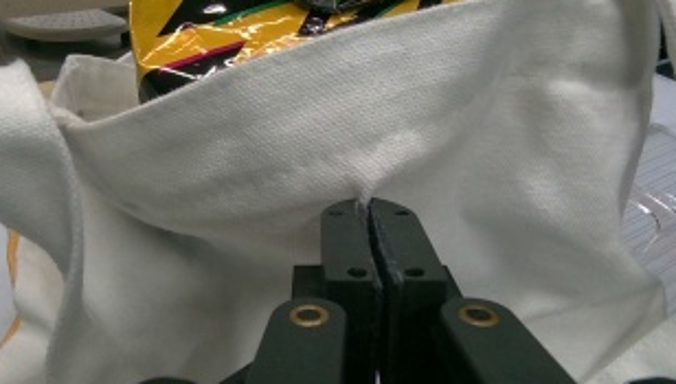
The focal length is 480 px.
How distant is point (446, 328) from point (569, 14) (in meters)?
0.107

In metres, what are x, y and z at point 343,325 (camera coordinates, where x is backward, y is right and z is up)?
(-0.067, 0.001, -0.019)

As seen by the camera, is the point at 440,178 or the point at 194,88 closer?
the point at 194,88

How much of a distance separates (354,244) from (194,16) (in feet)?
0.437

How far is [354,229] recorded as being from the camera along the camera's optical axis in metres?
0.097

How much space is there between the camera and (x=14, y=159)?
0.273 feet

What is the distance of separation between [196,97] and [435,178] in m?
0.077

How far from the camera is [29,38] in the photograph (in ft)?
5.870

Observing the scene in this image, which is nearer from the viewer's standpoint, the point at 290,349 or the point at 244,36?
the point at 290,349

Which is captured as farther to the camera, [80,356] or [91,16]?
[91,16]

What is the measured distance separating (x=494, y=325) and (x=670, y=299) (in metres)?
0.319

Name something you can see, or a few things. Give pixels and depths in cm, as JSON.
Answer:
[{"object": "chips bag", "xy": [288, 5], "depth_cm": 19.3}, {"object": "cloth", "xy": [462, 115], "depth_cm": 13.6}]

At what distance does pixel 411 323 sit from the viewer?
78mm

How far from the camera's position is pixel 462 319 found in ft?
0.229

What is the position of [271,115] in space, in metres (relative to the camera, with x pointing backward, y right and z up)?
(-0.105, -0.015, 0.017)

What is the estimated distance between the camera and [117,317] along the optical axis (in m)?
0.140

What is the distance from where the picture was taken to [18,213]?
0.087m

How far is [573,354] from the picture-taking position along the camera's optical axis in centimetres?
18.1
